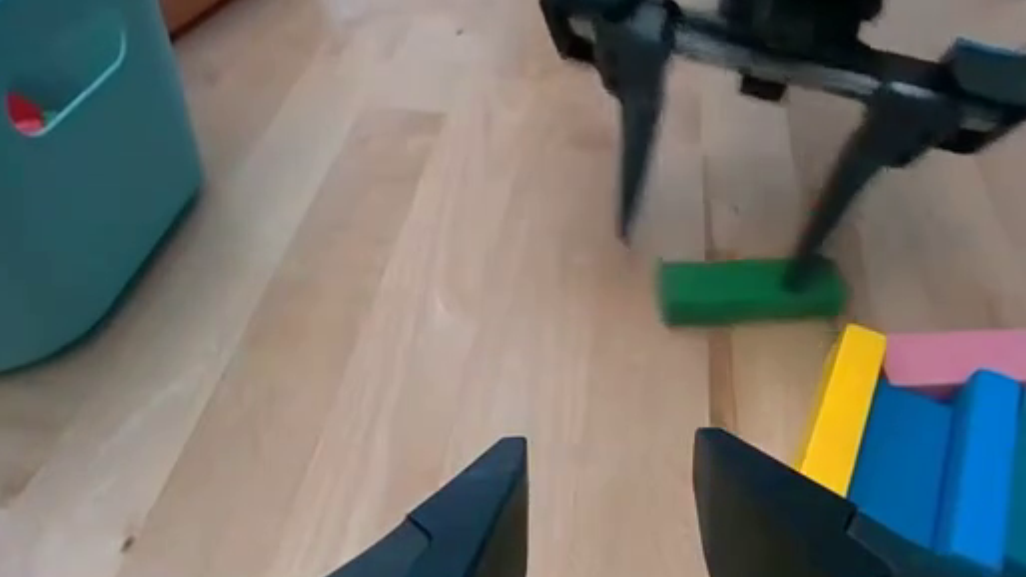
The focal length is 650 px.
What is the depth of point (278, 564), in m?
0.202
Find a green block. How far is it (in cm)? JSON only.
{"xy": [727, 292], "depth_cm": 26.3}
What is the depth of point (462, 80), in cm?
37.7
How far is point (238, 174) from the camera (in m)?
0.323
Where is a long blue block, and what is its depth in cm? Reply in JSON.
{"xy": [897, 486], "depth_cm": 20.5}
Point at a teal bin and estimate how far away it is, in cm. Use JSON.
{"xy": [40, 204], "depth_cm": 21.6}
